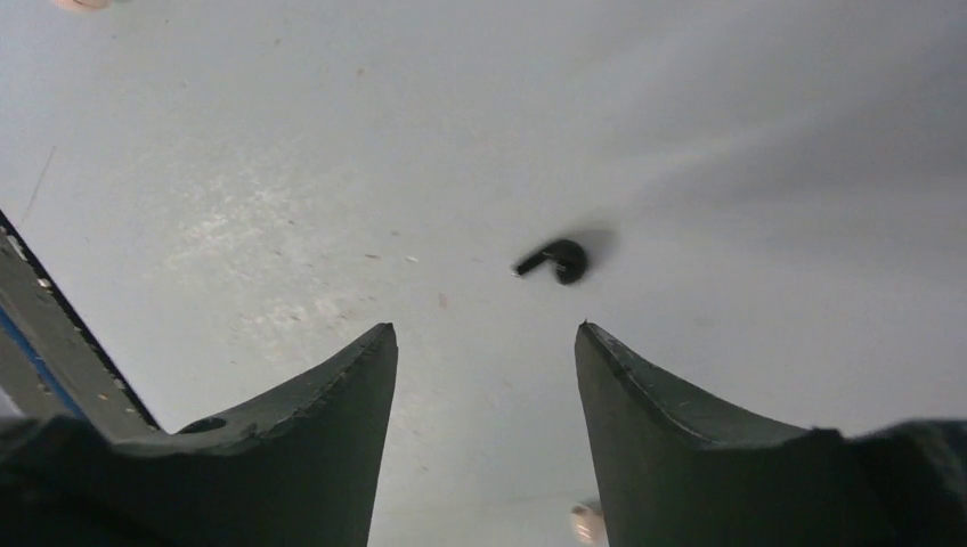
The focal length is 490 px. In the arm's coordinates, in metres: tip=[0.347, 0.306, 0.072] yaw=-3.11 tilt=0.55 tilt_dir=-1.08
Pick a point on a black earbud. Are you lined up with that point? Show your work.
Black earbud: at (562, 251)
Spot straight below the gripper: (523, 265)
Gap right in the image ≈ 0.016 m
Gap up in the image ≈ 0.008 m
Image right, in the arm's axes = (cos(yaw), sin(yaw)) = (cos(-3.11), sin(-3.11)) = (-1.000, -0.032)
Image up, in the arm's axes = (-sin(yaw), cos(yaw)) = (0.032, -1.000)
Move = gap right × image right + gap up × image up = 0.016 × (-1.000, -0.032) + 0.008 × (0.032, -1.000) = (-0.016, -0.009) m
Target = tip + move = (0.347, 0.306) + (-0.016, -0.009) = (0.331, 0.297) m
Length of the move = √((-0.016)² + (-0.009)²) = 0.018 m
Lined up (within 0.02 m)? 0.018 < 0.02, so yes
